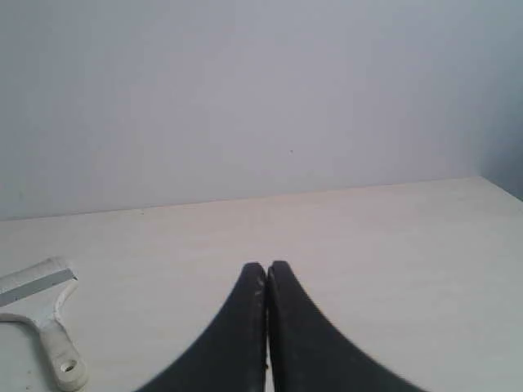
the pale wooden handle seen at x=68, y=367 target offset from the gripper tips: 180 millimeters left, 225 millimeters down and 199 millimeters forward
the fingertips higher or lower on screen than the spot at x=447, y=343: higher
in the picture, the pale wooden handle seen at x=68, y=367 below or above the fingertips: below
